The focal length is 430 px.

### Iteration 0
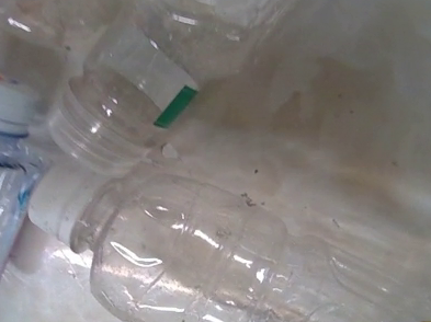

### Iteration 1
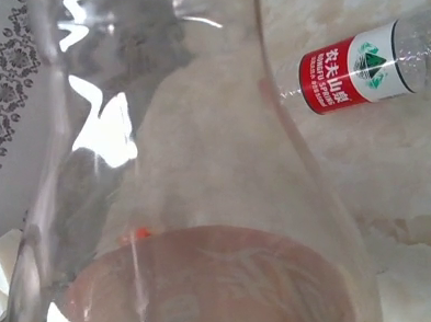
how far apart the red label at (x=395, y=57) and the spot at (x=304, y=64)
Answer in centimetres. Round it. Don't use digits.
nine centimetres
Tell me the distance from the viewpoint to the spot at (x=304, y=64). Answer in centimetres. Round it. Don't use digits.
forty-one centimetres

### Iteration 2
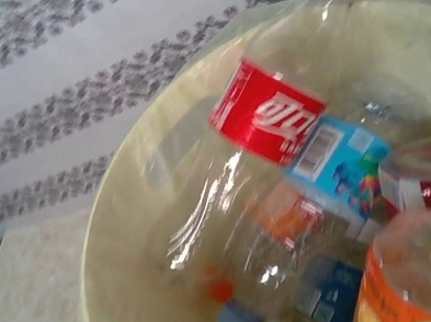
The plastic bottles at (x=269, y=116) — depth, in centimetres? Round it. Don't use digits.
twenty-five centimetres
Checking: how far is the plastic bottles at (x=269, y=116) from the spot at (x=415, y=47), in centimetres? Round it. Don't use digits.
ten centimetres
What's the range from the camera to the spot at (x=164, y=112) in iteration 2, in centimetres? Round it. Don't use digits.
thirty-three centimetres
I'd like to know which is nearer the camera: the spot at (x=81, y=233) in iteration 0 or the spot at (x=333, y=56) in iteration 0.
the spot at (x=81, y=233) in iteration 0
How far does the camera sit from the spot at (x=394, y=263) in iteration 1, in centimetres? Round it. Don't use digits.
thirty-five centimetres
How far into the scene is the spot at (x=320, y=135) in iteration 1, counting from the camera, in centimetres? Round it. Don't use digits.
forty-five centimetres
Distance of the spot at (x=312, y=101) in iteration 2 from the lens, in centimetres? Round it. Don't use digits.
twenty-five centimetres
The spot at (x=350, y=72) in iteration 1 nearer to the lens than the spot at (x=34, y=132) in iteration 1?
yep
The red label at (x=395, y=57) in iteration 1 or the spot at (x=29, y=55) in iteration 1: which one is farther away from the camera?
the spot at (x=29, y=55) in iteration 1
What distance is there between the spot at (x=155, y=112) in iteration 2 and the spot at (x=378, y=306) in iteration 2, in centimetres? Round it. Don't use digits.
twenty-one centimetres
